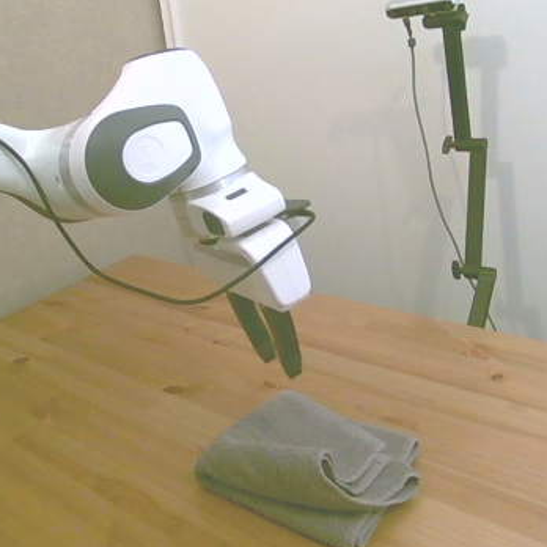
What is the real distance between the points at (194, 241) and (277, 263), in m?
0.169
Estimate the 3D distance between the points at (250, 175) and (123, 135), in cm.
15.0
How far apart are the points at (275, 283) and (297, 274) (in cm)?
2.3
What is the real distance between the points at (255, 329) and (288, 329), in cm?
5.6
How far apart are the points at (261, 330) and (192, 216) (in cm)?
17.0
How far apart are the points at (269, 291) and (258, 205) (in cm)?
7.9
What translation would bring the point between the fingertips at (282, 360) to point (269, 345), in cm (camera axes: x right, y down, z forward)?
-1.2, -1.3, 1.5
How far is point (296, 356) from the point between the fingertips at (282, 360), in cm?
3.2
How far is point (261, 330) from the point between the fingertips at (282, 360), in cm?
3.8
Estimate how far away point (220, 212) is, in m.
0.557
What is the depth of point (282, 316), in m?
0.620
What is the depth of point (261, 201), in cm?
55.5
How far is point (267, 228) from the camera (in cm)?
55.6
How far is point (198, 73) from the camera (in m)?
0.579
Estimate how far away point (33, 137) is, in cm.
59.5
